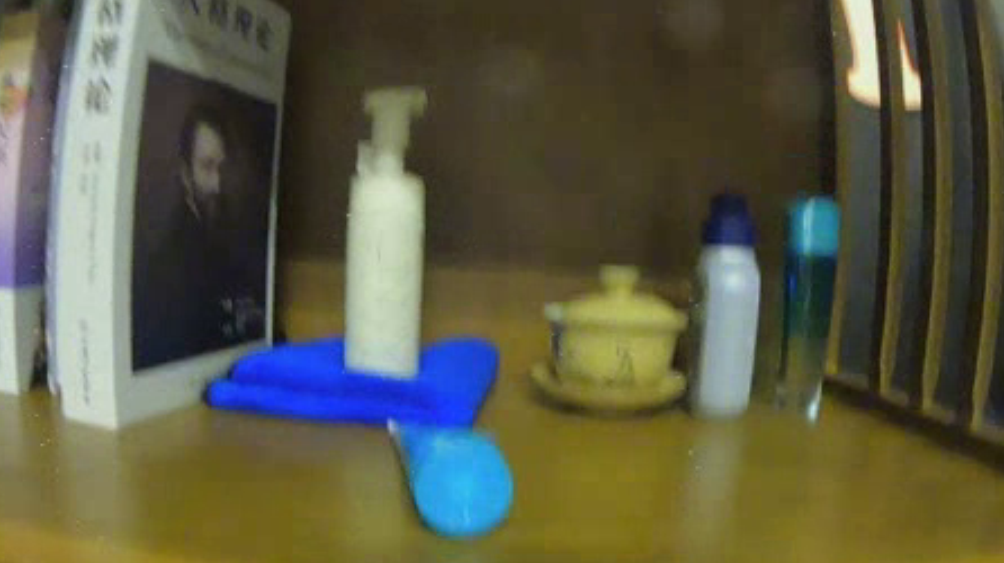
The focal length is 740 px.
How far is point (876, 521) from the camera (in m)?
0.212
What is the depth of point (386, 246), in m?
0.386
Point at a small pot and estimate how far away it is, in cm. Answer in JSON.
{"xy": [622, 325], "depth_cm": 35.9}
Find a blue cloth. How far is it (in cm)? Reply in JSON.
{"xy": [291, 381], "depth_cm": 35.4}
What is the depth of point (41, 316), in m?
0.353
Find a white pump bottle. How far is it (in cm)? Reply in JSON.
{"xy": [381, 190], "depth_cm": 38.4}
